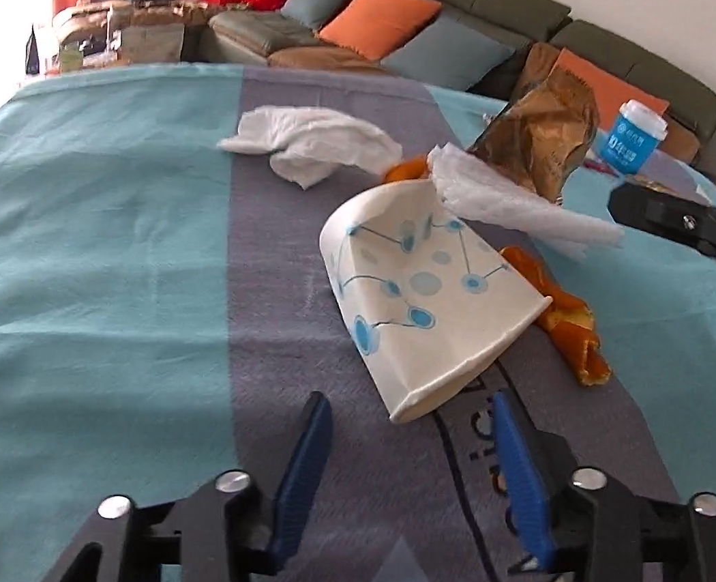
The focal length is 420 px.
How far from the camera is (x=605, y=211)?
1.008ft

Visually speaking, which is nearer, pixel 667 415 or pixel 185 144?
pixel 667 415

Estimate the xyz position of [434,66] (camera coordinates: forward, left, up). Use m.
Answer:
(1.330, -0.252, 0.801)

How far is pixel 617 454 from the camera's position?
0.467 ft

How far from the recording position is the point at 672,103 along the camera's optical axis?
0.959 meters

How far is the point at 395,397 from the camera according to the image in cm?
12.6

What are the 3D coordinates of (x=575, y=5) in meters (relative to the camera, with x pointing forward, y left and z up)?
(1.191, -0.799, 1.127)

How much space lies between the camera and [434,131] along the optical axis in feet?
1.026

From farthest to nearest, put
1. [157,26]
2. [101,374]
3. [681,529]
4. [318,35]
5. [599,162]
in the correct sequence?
[318,35] > [157,26] > [599,162] > [101,374] > [681,529]

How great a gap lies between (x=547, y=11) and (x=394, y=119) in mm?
1423

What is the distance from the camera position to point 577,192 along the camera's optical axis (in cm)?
31.5

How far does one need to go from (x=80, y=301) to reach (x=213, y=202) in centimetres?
8.2

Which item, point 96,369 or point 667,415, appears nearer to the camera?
point 96,369

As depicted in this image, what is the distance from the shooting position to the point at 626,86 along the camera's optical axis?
3.276 ft

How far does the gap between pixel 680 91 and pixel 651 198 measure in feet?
4.424

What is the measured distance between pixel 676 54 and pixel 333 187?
1.572m

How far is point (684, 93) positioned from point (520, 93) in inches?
22.99

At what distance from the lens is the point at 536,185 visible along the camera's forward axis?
0.816 ft

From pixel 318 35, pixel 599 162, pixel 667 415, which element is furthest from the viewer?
pixel 318 35

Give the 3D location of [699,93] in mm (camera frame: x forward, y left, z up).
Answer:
(907, -1079, 659)

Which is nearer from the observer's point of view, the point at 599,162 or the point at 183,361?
the point at 183,361

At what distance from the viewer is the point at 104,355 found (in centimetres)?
12.6

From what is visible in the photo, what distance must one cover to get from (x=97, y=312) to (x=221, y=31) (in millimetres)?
1989
